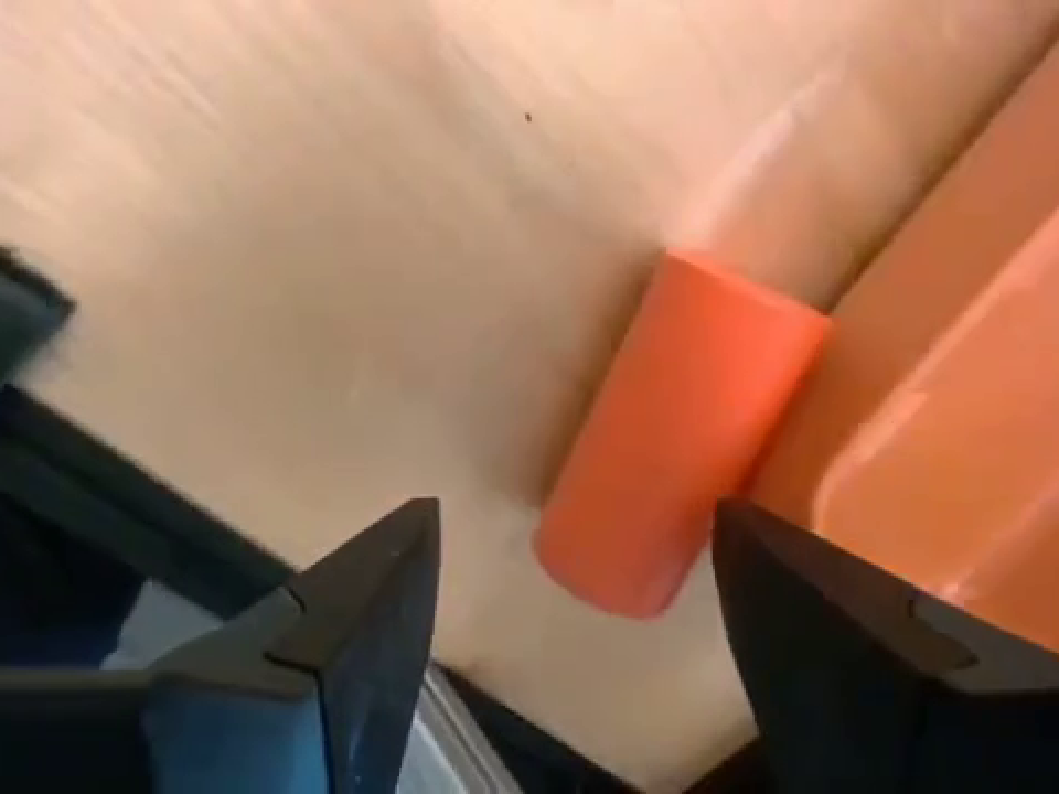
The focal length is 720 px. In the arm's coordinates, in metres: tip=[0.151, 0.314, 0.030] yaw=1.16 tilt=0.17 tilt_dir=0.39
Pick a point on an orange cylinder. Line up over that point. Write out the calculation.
Orange cylinder: pixel (678, 433)
Going straight down, the gripper lands at: (556, 453)
Offset right in the image ≈ 0.018 m
Offset up in the image ≈ 0.010 m
Image right, in the arm's axes = (cos(yaw), sin(yaw)) = (cos(1.16), sin(1.16)) = (0.399, 0.917)
Image up, in the arm's axes = (-sin(yaw), cos(yaw)) = (-0.917, 0.399)
Move = offset right × image right + offset up × image up = 0.018 × (0.399, 0.917) + 0.010 × (-0.917, 0.399) = (-0.002, 0.020) m
Goal = tip + move = (0.151, 0.314) + (-0.002, 0.020) = (0.149, 0.334) m
Length of the move = √((-0.002)² + 0.020²) = 0.02010 m
Lined up to begin with (within 0.02 m)? 0.02010 ≥ 0.02, so no
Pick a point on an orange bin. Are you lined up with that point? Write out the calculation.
Orange bin: pixel (1035, 420)
Going straight down, the gripper lands at: (556, 453)
Offset right in the image ≈ 0.102 m
Offset up in the image ≈ -0.005 m (as if seen from straight overhead; perspective puts the point's pixel above the landing spot)
Image right, in the arm's axes = (cos(yaw), sin(yaw)) = (cos(1.16), sin(1.16)) = (0.399, 0.917)
Image up, in the arm's axes = (-sin(yaw), cos(yaw)) = (-0.917, 0.399)
Move = offset right × image right + offset up × image up = 0.102 × (0.399, 0.917) + (-0.005) × (-0.917, 0.399) = (0.045, 0.092) m
Goal = tip + move = (0.151, 0.314) + (0.045, 0.092) = (0.196, 0.406) m
Length of the move = √(0.045² + 0.092²) = 0.102 m
Lined up (within 0.02 m)? 0.102 ≥ 0.02, so no
